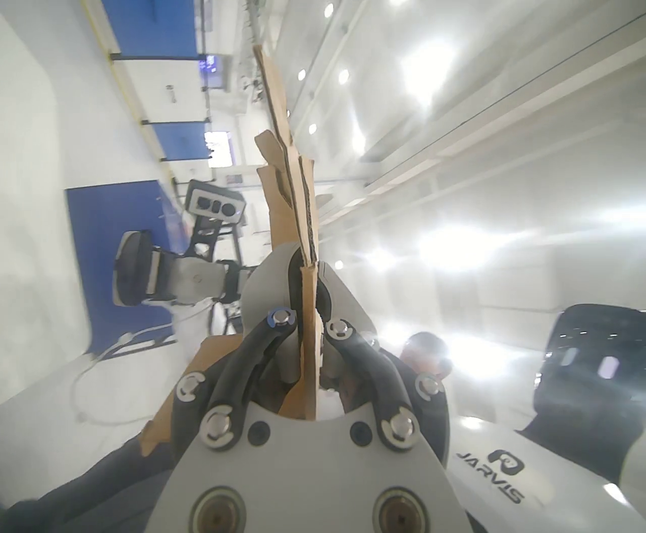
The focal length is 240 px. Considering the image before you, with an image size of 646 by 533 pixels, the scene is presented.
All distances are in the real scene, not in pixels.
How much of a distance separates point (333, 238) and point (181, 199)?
14.806ft

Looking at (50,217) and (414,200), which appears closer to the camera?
(50,217)

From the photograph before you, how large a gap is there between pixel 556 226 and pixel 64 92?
213.99 inches

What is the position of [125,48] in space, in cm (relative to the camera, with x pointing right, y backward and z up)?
(-221.2, -256.7, 256.3)

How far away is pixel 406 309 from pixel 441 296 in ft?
3.16

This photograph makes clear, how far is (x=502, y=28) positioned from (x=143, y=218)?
4549 mm

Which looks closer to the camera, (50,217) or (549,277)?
(50,217)

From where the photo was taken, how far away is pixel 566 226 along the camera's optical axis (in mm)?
2962

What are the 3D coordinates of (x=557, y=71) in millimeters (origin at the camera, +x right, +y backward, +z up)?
(2906, -2499, 2316)

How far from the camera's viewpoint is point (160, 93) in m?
3.35

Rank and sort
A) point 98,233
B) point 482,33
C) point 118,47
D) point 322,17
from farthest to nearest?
1. point 322,17
2. point 482,33
3. point 118,47
4. point 98,233

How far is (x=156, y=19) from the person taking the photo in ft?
7.74

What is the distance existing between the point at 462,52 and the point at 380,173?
9.610ft

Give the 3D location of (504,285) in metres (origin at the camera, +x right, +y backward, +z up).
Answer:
(2.928, -3.593, -0.291)

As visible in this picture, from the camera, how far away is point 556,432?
0.29 meters

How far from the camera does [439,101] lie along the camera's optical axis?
3936 millimetres

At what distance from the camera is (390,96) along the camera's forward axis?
4.43m

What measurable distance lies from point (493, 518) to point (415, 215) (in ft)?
18.57

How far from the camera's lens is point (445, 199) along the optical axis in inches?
183.27

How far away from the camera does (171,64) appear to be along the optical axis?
2.96 metres

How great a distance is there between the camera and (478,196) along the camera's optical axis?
4.08 m

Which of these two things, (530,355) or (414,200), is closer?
(530,355)

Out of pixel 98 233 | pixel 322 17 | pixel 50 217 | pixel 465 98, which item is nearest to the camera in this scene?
pixel 50 217
